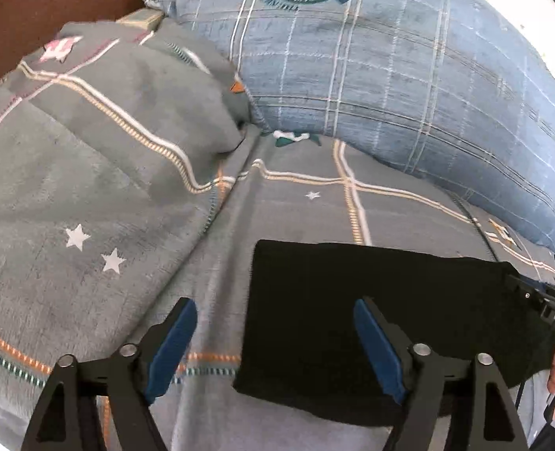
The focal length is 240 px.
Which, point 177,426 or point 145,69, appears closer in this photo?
point 177,426

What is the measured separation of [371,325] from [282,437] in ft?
0.319

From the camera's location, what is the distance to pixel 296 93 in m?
0.325

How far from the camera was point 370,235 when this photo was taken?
9.05 inches

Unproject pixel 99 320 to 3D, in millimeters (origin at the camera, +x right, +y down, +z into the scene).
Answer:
(-103, 53, 104)

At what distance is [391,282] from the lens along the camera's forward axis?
174mm

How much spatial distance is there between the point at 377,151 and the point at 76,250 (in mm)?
402

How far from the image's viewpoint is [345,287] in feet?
0.558

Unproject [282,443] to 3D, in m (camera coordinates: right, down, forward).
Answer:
(0.004, 0.134, 0.105)

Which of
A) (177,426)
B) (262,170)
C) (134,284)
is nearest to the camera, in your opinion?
(177,426)

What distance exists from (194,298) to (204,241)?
0.169ft

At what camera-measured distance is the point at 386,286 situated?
172 millimetres

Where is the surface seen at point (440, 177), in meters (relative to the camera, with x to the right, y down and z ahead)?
(0.301, -0.091, 0.369)

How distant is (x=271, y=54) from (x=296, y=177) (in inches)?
8.02

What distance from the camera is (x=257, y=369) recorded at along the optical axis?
0.131 m

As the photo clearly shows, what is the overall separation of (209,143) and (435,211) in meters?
0.304

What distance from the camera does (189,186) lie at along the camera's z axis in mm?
215

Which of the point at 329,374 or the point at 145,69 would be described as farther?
the point at 145,69

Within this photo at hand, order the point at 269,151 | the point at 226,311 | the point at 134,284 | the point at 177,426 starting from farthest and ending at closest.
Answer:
1. the point at 269,151
2. the point at 226,311
3. the point at 134,284
4. the point at 177,426

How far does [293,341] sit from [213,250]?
0.307ft

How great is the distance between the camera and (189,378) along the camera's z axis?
0.118 metres

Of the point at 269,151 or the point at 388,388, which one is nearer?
the point at 388,388

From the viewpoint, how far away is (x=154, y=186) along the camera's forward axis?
174 millimetres
